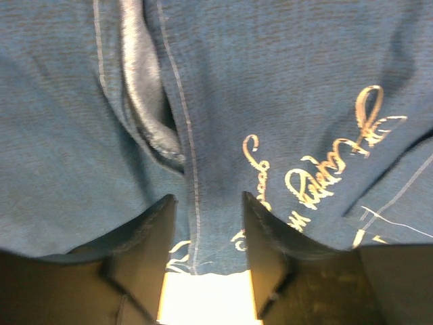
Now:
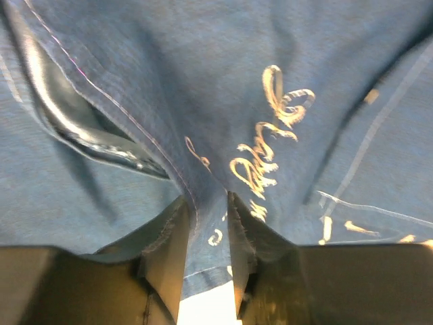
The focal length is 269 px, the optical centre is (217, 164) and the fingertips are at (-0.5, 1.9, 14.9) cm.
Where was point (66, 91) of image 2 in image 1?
[151, 82]
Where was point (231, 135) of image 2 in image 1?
[302, 145]
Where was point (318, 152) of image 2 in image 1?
[376, 170]
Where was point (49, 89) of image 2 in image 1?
[136, 79]
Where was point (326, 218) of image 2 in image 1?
[359, 231]
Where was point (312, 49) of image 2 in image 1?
[430, 80]
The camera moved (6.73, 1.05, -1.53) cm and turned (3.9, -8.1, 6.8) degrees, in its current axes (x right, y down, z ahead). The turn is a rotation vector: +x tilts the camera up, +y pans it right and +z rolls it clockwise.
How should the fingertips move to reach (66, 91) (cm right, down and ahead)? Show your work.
Match in image 1: (151, 82)
Lens distortion: small
With the camera's turn undone = (151, 82) rotated by (-3.9, 8.1, -6.8) degrees = (183, 109)
Parallax in x = 183 − 66 = 117 px
Pixels from centre = 183 − 217 = -34 px
Depth = (focal length × move right − pixels from centre × move ahead) / parallax = (269 × 6.73 − (-34) × (-1.53)) / 117 = (1810.37 − 52.02) / 117 = 1758.35 / 117 = 15.0 cm
Right of the camera ≈ -8.6 cm
Down from the camera ≈ -4.2 cm
Offset = (right, down, depth) − fingertips = (-8.6, -4.2, 15.0) − (-0.5, 1.9, 14.9) = (-8.1, -6.1, 0.1) cm
Would closing now pinch that exact spot? no
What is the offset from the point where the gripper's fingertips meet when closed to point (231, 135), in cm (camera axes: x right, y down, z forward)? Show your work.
Match in image 1: (302, 145)
Lens distortion: small
With the camera's turn undone = (302, 145) rotated by (-3.9, 8.1, -6.8) degrees = (344, 150)
Parallax in x = 344 − 231 = 113 px
Pixels from centre = 344 − 217 = 127 px
Depth = (focal length × move right − pixels from centre × move ahead) / parallax = (269 × 6.73 − 127 × (-1.53)) / 113 = (1810.37 − (-194.31)) / 113 = 2004.68 / 113 = 17.7 cm
Right of the camera = (x − centre x) × depth / focal length = (231 − 217) × 17.7 / 269 = 0.9 cm
Down from the camera = (y − centre y) × depth / focal length = (135 − 164) × 17.7 / 269 = -1.9 cm
Offset = (right, down, depth) − fingertips = (0.9, -1.9, 17.7) − (-0.5, 1.9, 14.9) = (1.4, -3.8, 2.8) cm
Would closing now pinch that exact spot? no
